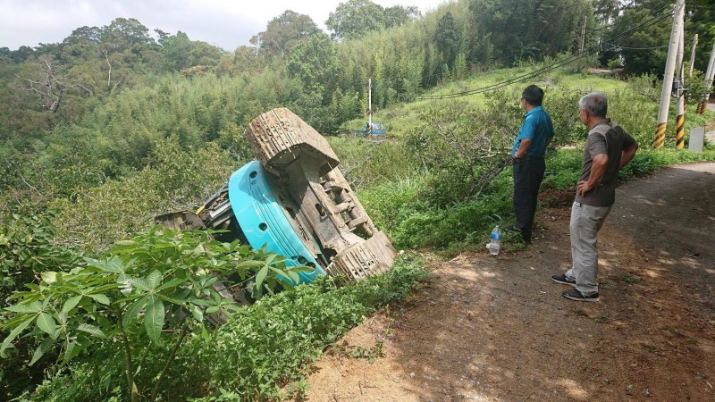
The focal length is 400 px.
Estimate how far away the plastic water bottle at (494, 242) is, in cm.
466.0
